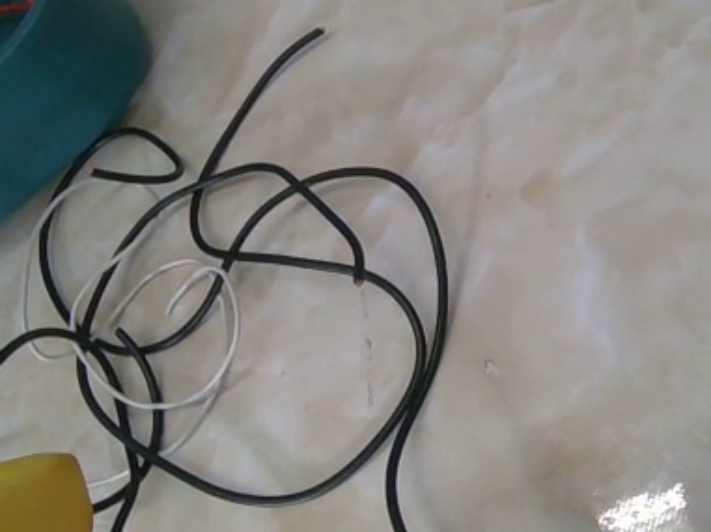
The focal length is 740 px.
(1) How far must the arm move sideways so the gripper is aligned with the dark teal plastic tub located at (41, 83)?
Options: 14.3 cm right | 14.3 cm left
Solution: 14.3 cm left
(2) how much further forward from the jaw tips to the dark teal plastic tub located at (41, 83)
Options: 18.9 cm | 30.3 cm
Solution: 18.9 cm
